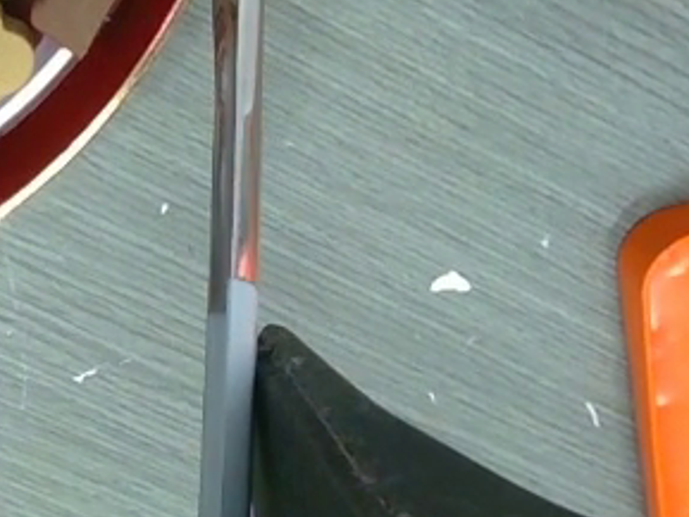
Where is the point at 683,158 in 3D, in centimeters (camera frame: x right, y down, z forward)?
(8.7, -2.7, 29.7)

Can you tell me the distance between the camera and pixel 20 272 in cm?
27.5

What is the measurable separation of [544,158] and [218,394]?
0.579 ft

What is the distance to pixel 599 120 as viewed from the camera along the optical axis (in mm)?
287

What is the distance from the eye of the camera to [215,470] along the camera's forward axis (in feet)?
0.435

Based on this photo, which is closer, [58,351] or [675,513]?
[58,351]

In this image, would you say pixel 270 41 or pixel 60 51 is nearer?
pixel 60 51

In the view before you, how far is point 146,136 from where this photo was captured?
0.265 m

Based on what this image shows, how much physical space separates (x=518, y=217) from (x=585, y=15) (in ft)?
0.184

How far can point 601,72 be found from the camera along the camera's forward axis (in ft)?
0.921

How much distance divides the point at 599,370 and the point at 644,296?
0.036 metres

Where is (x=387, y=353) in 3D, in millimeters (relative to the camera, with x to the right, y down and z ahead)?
(11, 27, 308)

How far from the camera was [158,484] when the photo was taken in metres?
0.316

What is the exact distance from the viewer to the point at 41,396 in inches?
11.60

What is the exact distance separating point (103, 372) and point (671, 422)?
0.544 ft

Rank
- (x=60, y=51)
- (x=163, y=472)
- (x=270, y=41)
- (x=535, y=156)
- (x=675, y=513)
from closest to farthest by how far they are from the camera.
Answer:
(x=60, y=51)
(x=270, y=41)
(x=535, y=156)
(x=163, y=472)
(x=675, y=513)

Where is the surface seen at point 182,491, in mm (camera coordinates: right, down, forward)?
(-50, 72, 319)

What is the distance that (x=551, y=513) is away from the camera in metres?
0.086

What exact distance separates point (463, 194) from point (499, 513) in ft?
0.688

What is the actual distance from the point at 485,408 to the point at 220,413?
20.1 cm

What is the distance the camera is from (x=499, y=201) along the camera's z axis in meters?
0.292

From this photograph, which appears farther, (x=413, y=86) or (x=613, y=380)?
(x=613, y=380)

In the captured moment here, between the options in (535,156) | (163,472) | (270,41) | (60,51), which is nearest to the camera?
(60,51)
